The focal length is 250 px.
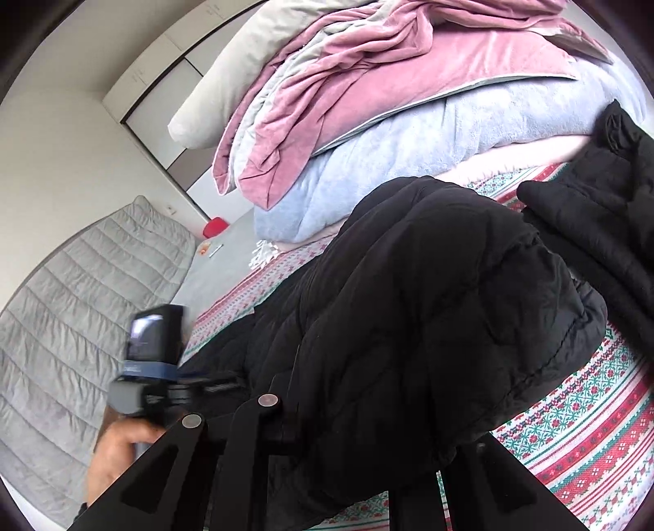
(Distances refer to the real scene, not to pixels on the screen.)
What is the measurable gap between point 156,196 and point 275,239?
5.823 ft

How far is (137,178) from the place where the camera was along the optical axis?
57.67 inches

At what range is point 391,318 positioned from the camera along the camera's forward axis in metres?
0.081

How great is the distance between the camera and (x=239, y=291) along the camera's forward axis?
0.615 m

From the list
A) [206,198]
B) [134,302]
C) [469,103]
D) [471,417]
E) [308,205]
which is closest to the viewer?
[471,417]

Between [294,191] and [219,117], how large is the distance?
0.760 feet

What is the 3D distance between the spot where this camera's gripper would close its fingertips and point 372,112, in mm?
357

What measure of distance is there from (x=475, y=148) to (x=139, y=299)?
4.071 feet

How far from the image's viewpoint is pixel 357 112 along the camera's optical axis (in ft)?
1.042

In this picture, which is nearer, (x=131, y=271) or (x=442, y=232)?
(x=442, y=232)

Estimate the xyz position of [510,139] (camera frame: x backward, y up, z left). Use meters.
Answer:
(-0.250, 0.213, -0.262)

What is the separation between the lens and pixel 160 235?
1.265 meters

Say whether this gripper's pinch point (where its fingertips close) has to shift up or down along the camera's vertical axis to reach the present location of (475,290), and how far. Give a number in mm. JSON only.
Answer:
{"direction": "up", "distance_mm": 36}

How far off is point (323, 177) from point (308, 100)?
0.469 ft

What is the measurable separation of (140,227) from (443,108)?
1.563 meters

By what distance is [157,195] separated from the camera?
5.256 feet

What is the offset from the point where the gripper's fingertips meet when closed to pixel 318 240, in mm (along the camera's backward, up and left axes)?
(-397, 133, 23)

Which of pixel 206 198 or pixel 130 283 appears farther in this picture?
pixel 206 198

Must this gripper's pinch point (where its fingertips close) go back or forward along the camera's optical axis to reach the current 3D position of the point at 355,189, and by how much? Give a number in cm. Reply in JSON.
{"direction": "forward", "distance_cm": 28.1}

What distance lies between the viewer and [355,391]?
7.7 cm

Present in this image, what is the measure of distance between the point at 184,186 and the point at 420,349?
99.27 inches

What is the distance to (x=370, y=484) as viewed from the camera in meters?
0.062

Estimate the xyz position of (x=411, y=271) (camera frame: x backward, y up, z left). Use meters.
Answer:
(-0.082, 0.005, -0.028)

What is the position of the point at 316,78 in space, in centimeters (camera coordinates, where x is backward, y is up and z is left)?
(-28.6, 31.1, 1.8)

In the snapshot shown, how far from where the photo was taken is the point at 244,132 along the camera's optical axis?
1.344 feet

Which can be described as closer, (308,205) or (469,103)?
(469,103)

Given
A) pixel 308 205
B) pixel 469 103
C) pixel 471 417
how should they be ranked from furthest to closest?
pixel 308 205, pixel 469 103, pixel 471 417
